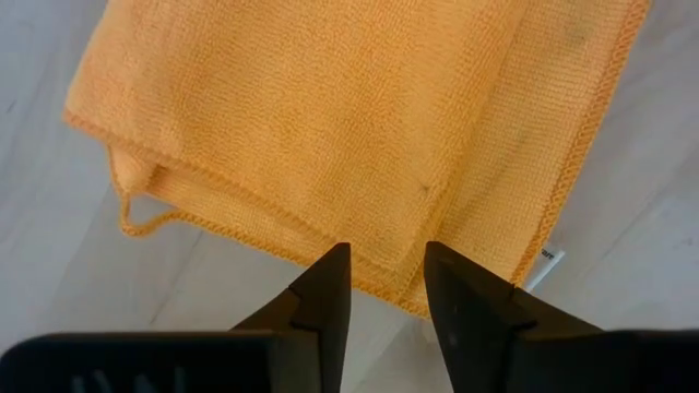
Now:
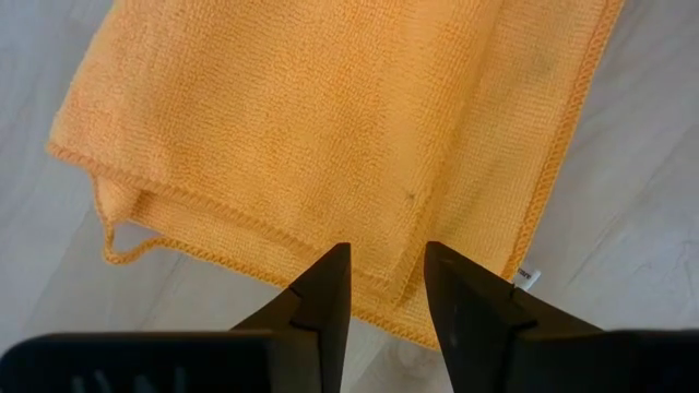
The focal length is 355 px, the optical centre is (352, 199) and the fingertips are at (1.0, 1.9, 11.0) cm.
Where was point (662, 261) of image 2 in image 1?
out of view
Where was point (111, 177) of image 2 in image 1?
[123, 148]
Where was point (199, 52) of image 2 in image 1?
[216, 24]
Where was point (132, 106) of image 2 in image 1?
[146, 76]
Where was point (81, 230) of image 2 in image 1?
[104, 205]
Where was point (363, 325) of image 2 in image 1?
[379, 304]
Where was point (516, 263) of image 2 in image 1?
[540, 242]
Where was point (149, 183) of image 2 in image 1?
[160, 157]
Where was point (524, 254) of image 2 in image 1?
[549, 234]
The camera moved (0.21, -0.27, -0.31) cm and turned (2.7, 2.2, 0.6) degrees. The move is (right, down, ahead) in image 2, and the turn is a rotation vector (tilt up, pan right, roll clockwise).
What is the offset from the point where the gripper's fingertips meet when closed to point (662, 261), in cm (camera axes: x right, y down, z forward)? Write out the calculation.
In image 1: out of view, so can't triangulate
Estimated depth ≈ 13.7 cm
Right of the camera = (x − centre x) × depth ÷ focal length = (662 − 352) × 13.7 ÷ 355 = 12.0 cm
Down from the camera = (y − centre y) × depth ÷ focal length = (261 − 199) × 13.7 ÷ 355 = 2.4 cm
From the fingertips = (right, down, depth) − fingertips = (12.0, 2.4, 13.7) − (1.0, 1.9, 11.0) = (11.0, 0.5, 2.7) cm
Between the fingers? no
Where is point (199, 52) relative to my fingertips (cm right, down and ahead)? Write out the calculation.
In image 1: (216, 24)
Lens distortion: small
Without the rotation = (216, 24) rotated by (-2.7, -2.2, -0.6) degrees = (202, 43)
Shift in y = 43 − 52 = -9 px, too small to triangulate
Estimated depth ≈ 13.1 cm
Right of the camera = (x − centre x) × depth ÷ focal length = (199 − 352) × 13.1 ÷ 355 = -5.6 cm
Down from the camera = (y − centre y) × depth ÷ focal length = (52 − 199) × 13.1 ÷ 355 = -5.4 cm
From the fingertips = (right, down, depth) − fingertips = (-5.6, -5.4, 13.1) − (1.0, 1.9, 11.0) = (-6.6, -7.3, 2.1) cm
Between the fingers? no
